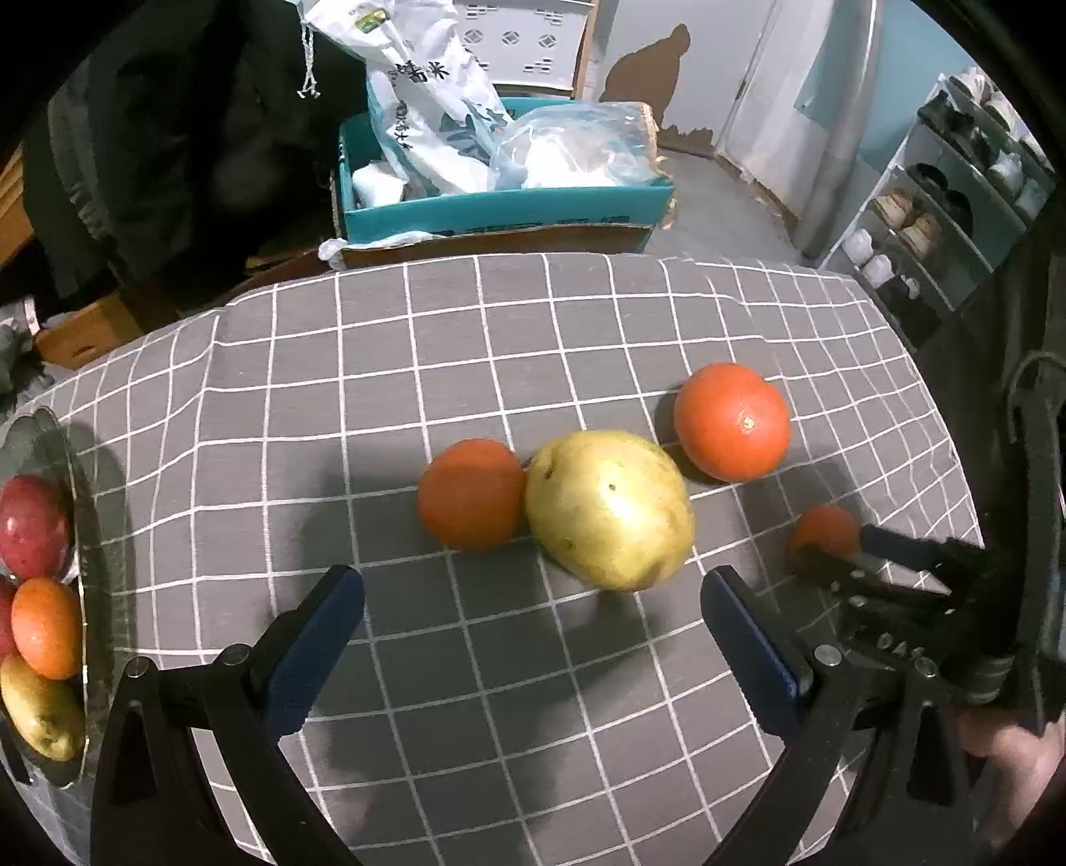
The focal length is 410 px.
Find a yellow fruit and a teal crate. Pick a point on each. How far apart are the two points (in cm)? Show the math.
Yellow fruit: at (608, 509), depth: about 13.6 cm
Teal crate: at (631, 206), depth: about 37.5 cm
Gap across the image: about 29.4 cm
Depth gap = 37.5 - 13.6 = 23.9 cm
Total distance = sqrt(gap across the image^2 + depth gap^2) = sqrt(29.4^2 + 23.9^2) = 37.9 cm
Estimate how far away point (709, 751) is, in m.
0.145
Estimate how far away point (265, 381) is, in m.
0.181
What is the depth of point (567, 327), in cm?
23.0
